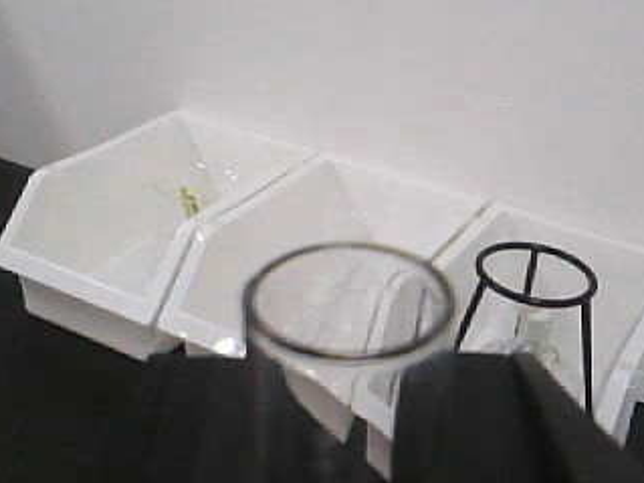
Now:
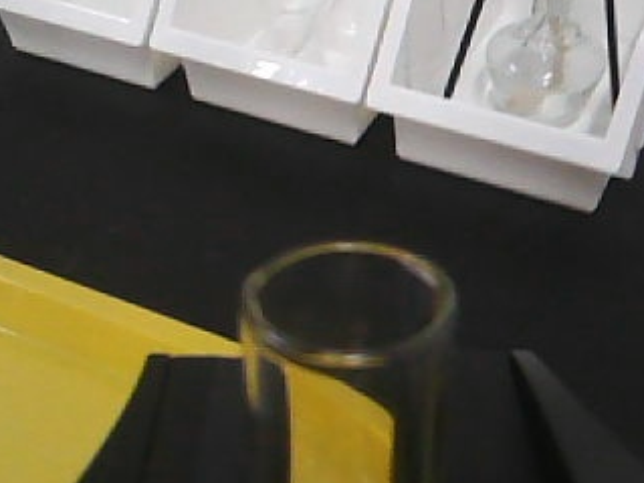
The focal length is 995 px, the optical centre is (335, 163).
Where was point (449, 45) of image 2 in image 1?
hidden
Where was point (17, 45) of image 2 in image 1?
[29, 309]
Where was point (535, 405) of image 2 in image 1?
on the gripper
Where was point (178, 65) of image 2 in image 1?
[180, 346]
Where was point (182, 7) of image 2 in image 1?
[193, 293]
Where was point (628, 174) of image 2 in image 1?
out of view
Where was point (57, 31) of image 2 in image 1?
[71, 301]
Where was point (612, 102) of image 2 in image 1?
hidden
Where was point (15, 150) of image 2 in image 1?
[12, 414]
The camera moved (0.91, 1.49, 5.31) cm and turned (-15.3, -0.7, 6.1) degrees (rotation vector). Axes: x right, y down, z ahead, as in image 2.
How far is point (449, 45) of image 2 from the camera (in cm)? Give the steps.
Match in image 1: hidden, so can't triangulate
Depth by eye ≈ 64.6 cm
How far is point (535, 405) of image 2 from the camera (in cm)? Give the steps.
Match in image 1: it moves with the camera, so can't triangulate
Depth by eye ≈ 10.3 cm
